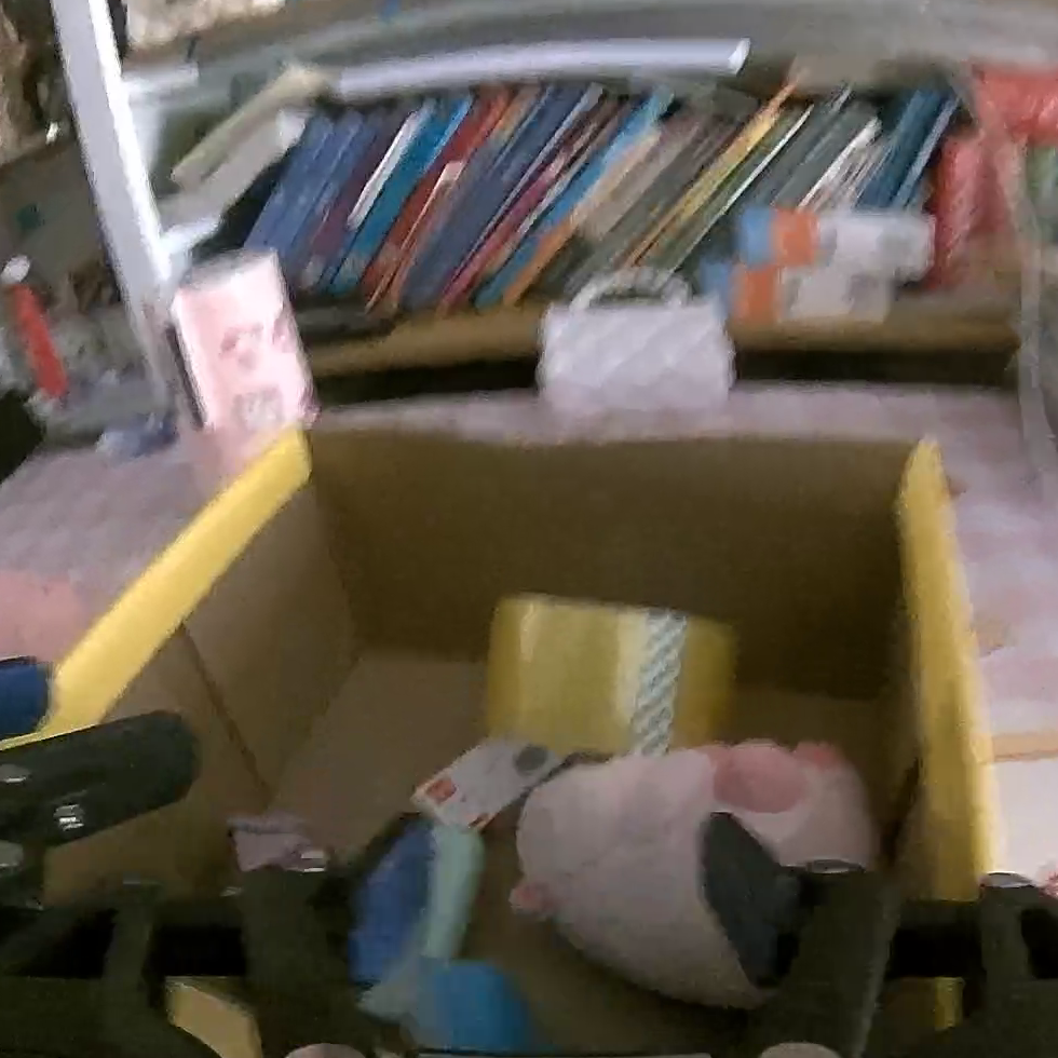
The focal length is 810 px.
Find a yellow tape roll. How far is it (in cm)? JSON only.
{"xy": [607, 673], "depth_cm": 23.9}
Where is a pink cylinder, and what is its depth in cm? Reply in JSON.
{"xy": [245, 343], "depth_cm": 40.0}
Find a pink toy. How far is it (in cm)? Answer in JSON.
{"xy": [24, 608], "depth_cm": 38.5}
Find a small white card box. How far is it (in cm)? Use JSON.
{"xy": [488, 781], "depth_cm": 29.2}
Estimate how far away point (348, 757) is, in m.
0.330
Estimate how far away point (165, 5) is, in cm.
40.9
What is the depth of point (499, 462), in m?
0.289
